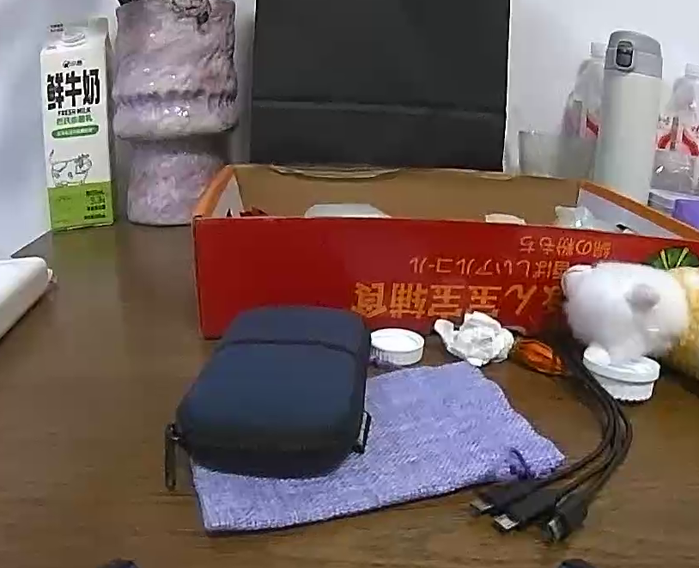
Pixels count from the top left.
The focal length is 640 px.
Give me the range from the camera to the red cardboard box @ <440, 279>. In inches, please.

Around 14 inches.

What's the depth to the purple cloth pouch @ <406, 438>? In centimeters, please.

It's roughly 25 centimeters from the lens.

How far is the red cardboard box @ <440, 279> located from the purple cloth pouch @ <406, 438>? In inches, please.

Best guess: 5 inches.

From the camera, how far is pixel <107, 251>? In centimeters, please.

Roughly 55 centimeters from the viewpoint.

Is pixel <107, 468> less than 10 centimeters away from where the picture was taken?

No

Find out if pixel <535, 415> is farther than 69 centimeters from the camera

No

